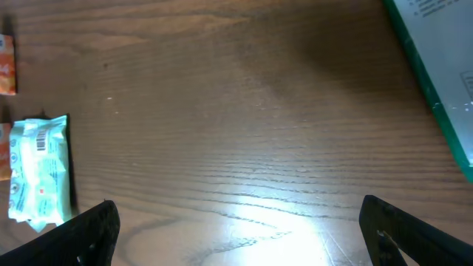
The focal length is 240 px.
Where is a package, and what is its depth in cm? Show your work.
Location: (40, 199)
Edge pixels: (35, 119), (40, 230)
Size in pixels = sqrt((40 - 35)^2 + (230 - 119)^2) = 111 px
Real size: about 13.4 cm
Depth = focal length * real size / size in pixels = 240 * 13.4 / 111 = 29.0 cm
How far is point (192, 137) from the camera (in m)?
0.23
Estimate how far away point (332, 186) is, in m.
0.19
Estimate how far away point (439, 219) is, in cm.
16.8
